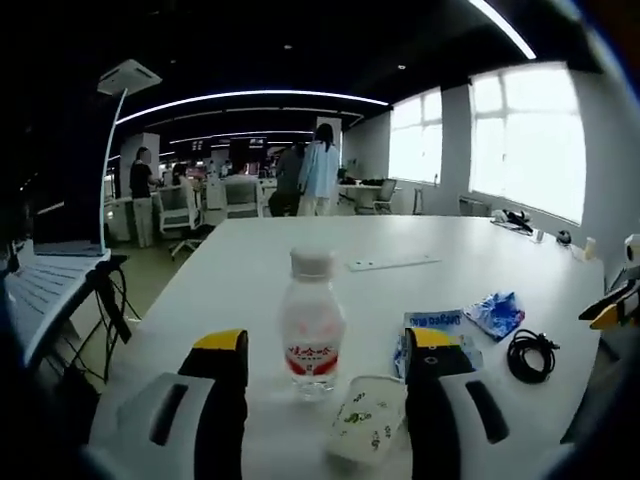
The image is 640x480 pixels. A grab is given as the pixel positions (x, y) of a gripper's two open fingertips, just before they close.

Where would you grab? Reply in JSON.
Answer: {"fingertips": [[258, 293], [361, 291]]}

